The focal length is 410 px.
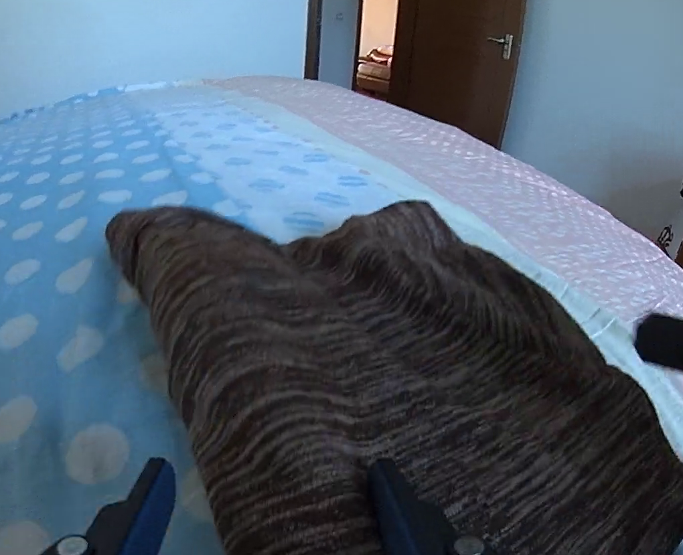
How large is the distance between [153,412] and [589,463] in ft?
0.64

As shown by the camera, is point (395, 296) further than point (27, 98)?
No

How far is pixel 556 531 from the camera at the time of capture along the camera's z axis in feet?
0.39

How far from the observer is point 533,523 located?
0.396ft

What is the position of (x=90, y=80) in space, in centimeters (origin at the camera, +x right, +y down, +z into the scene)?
(-107.2, -98.8, 148.5)

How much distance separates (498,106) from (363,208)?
200.0 cm

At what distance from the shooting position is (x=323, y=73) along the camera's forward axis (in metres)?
3.38

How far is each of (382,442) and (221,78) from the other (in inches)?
46.67

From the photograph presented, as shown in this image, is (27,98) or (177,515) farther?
(27,98)

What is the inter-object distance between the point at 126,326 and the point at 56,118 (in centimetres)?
77.3

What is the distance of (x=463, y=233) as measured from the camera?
340 millimetres

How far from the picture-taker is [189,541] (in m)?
0.11

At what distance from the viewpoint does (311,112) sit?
26.94 inches

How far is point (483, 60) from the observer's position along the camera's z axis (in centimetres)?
190.6

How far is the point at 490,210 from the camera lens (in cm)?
41.0

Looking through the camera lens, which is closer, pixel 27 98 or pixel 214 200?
pixel 214 200

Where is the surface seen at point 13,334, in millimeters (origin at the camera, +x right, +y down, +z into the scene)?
(-189, 24, 181)

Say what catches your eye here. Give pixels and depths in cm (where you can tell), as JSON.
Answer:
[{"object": "brown door", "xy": [467, 20]}, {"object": "brown striped knit garment", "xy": [386, 388], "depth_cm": 15.9}]
